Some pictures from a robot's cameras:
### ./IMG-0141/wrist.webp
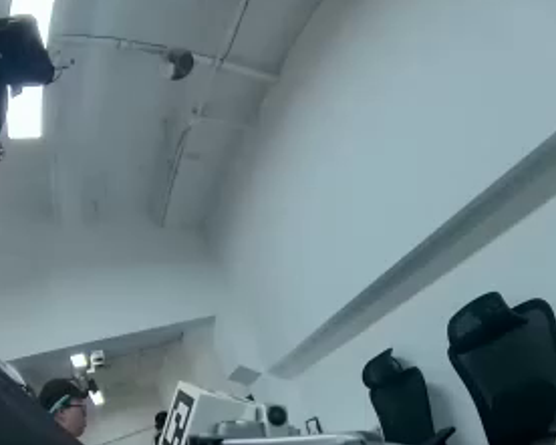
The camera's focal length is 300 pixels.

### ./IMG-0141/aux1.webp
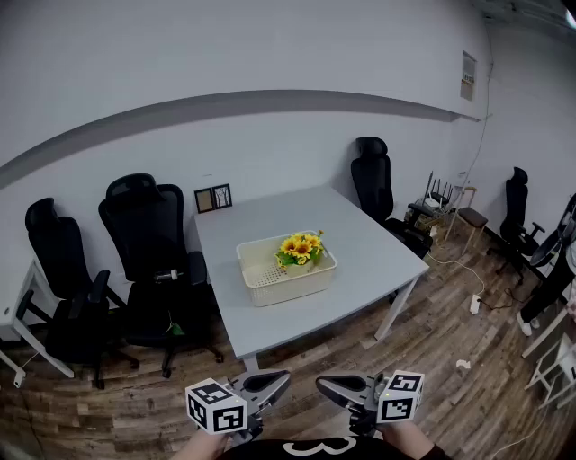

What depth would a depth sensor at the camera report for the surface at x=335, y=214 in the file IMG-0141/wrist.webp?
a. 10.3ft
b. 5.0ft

b.

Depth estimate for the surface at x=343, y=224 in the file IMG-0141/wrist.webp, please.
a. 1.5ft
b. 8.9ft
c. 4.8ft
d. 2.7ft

c.

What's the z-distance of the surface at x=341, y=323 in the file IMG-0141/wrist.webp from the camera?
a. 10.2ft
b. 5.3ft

b.

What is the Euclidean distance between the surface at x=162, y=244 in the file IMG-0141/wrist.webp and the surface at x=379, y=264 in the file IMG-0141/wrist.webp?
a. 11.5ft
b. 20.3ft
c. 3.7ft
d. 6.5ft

d.

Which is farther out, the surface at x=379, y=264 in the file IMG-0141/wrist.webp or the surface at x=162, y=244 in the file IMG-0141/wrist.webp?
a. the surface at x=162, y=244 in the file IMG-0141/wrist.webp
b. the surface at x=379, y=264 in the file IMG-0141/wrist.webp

a.

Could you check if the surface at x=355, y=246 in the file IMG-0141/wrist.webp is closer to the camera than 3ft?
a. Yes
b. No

b.

